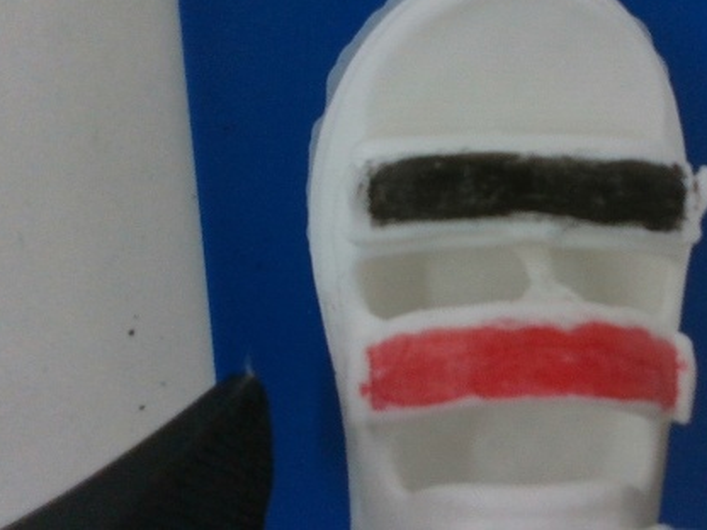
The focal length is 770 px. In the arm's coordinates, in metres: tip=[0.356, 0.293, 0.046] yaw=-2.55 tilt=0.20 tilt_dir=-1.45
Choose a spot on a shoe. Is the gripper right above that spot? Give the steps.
Shoe: at (507, 286)
Where the gripper would land: (500, 427)
Error right in the picture ≈ 0.000 m
Error up in the picture ≈ 0.024 m
Picture right, in the arm's axes = (cos(yaw), sin(yaw)) = (cos(-2.55), sin(-2.55)) = (-0.830, -0.558)
Picture up, in the arm's axes = (-sin(yaw), cos(yaw)) = (0.558, -0.830)
Move = error right · picture right + error up · picture up = 0.000 · (-0.830, -0.558) + 0.024 · (0.558, -0.830) = (0.013, -0.020) m
Goal = tip + move = (0.356, 0.293) + (0.013, -0.020) = (0.369, 0.273) m
Distance to move = √(0.013² + (-0.020)²) = 0.024 m
Lined up (within 0.02 m)? 0.024 ≥ 0.02, so no
